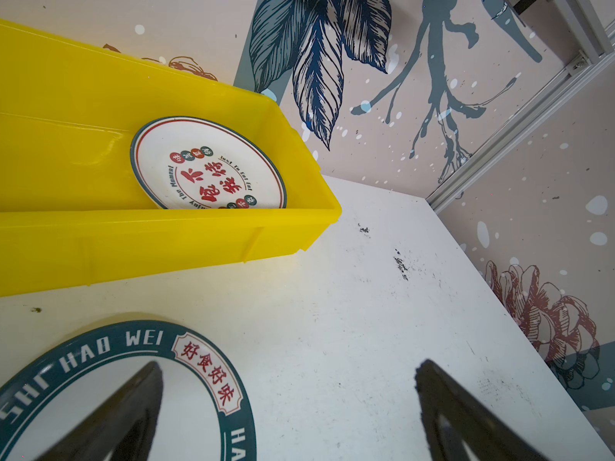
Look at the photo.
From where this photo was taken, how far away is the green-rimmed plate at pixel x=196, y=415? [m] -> 0.207 metres
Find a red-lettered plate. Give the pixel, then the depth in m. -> x=208, y=163, 0.351 metres
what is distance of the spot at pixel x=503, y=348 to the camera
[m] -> 0.511 metres
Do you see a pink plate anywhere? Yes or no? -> No
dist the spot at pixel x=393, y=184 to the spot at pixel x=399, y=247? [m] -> 0.234 metres
